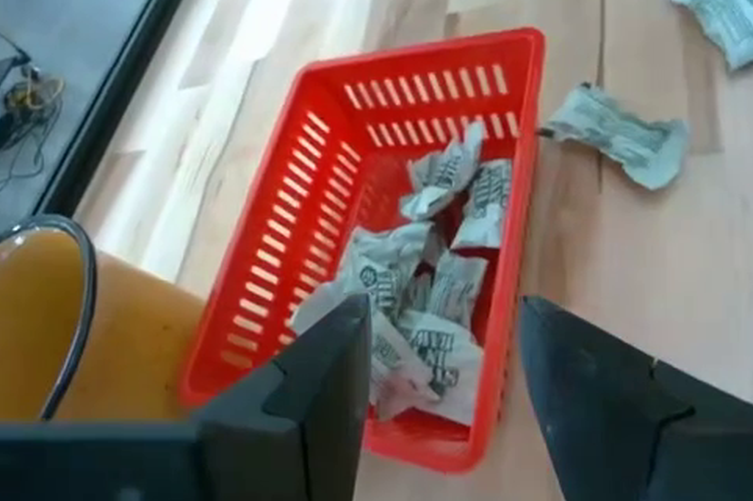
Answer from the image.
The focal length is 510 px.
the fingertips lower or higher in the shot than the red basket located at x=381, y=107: lower
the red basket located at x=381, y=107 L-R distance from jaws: 2 cm left
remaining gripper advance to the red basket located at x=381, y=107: 14 cm
